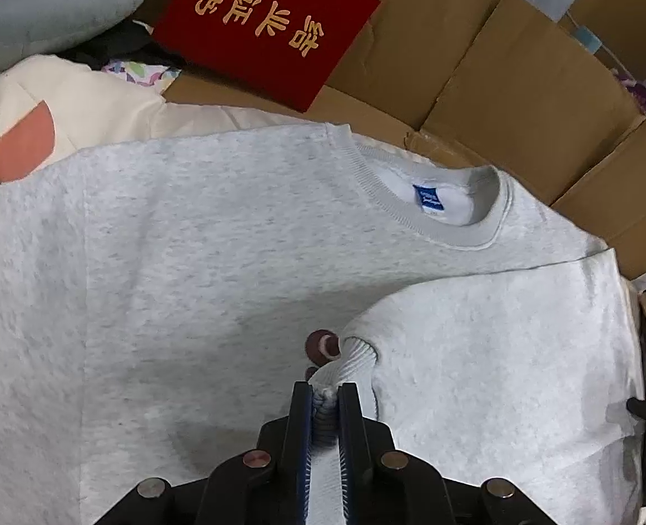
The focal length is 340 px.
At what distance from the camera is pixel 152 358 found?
0.17 metres

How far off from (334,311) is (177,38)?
34.5cm

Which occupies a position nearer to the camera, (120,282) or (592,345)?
(120,282)

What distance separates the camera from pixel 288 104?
350 mm

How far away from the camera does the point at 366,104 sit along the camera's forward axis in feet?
1.30

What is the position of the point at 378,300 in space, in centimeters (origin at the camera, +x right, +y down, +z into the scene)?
(3.9, 2.6, 23.9)

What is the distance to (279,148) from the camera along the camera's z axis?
267mm

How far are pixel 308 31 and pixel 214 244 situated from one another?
25.6 centimetres

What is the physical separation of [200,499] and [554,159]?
46.4 cm

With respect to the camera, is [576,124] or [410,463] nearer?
[410,463]

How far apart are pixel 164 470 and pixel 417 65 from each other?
17.19 inches

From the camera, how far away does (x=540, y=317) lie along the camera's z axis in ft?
0.92

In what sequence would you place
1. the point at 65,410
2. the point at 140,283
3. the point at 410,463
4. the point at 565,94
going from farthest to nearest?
the point at 565,94
the point at 140,283
the point at 65,410
the point at 410,463

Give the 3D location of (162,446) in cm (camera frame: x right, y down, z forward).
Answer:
(-9.0, 10.0, 15.4)

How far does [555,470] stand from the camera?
0.20m

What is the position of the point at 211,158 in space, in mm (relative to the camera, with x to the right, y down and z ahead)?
(-85, -82, 246)

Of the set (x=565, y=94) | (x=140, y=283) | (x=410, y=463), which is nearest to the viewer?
(x=410, y=463)

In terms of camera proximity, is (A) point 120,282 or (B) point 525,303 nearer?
(A) point 120,282

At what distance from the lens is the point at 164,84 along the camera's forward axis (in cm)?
30.5

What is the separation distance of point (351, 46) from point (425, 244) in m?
0.26

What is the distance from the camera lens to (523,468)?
0.20 meters

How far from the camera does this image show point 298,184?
26.1 cm

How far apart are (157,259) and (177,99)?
0.693 feet
